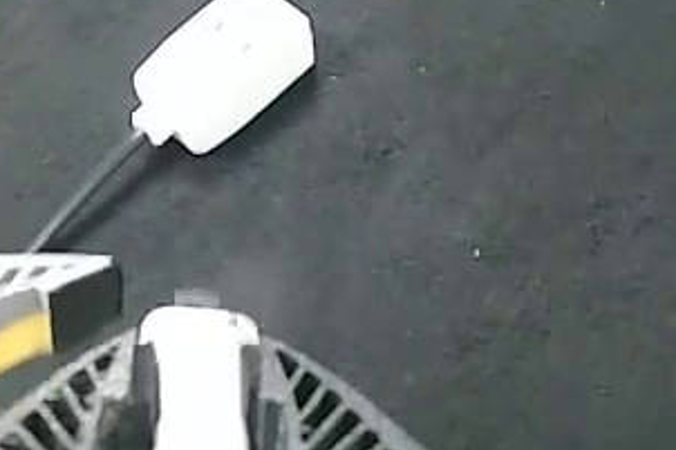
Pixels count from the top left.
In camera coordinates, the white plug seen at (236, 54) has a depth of 28.6 cm.
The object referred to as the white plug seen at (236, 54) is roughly 5.6 cm long.
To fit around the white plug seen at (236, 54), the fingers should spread 3.2 cm.
